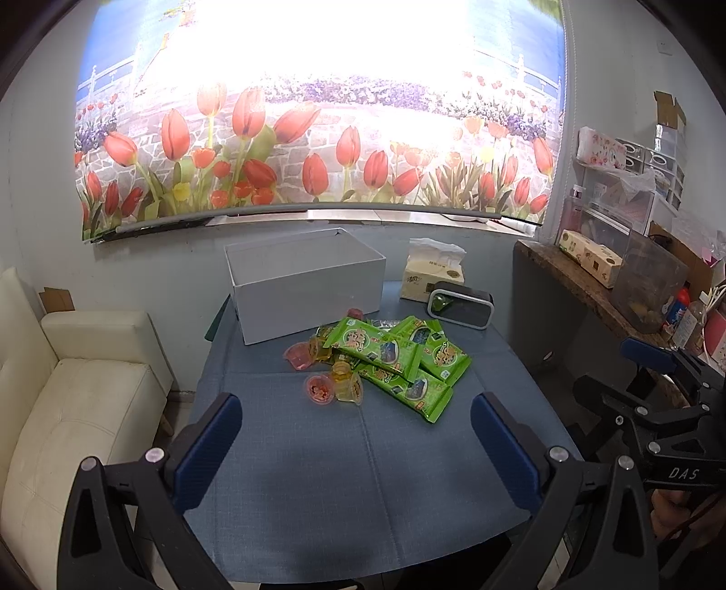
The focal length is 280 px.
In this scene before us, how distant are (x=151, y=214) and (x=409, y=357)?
2.273ft

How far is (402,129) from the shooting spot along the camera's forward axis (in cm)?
55.4

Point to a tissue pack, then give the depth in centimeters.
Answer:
(434,272), 59.0 centimeters

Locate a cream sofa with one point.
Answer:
[77,409]

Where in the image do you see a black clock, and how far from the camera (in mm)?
(461, 304), 546 mm

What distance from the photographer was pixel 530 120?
0.55 metres

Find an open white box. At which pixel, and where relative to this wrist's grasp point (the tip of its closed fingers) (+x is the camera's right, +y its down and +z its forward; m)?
[304,284], offset (-0.091, -0.084, 0.334)

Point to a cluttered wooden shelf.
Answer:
(602, 299)

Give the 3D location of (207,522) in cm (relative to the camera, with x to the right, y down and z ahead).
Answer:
(-17.3, 23.9, 21.7)

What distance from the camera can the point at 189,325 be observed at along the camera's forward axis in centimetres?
79.6

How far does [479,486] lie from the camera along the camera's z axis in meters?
0.28

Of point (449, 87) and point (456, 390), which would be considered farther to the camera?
point (449, 87)

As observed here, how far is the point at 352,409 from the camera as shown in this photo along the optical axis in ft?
1.25

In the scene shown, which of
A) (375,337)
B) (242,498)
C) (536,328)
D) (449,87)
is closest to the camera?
(242,498)

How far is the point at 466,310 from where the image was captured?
54.7cm

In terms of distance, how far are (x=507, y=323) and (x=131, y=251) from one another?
135.3cm

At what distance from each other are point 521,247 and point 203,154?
0.94 meters

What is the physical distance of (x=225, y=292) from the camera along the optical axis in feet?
2.48

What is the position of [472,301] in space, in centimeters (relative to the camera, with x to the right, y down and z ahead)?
(22.9, -2.5, 53.2)

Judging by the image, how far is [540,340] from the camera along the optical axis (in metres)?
1.12

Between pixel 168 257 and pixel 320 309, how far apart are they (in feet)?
1.72

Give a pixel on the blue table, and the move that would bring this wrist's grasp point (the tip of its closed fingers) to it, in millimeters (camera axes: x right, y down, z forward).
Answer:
[318, 477], offset (-48, 161, 161)
